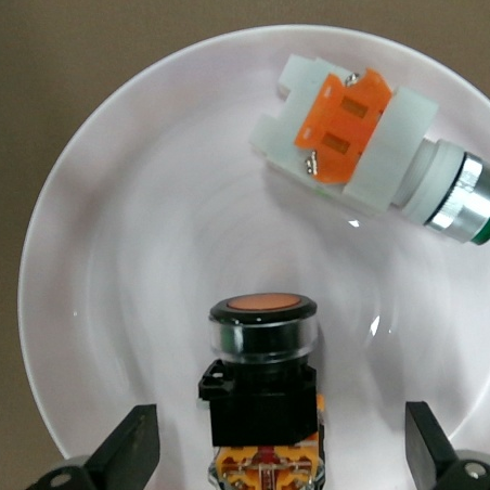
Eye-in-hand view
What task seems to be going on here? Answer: Picking up a push-button switch
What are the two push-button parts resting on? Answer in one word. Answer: Plate
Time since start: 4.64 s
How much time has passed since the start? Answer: 4.64 seconds
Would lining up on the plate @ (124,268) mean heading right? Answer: no
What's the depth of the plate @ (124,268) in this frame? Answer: 0.152 metres
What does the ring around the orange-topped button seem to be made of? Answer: It seems to be made of shiny metal.
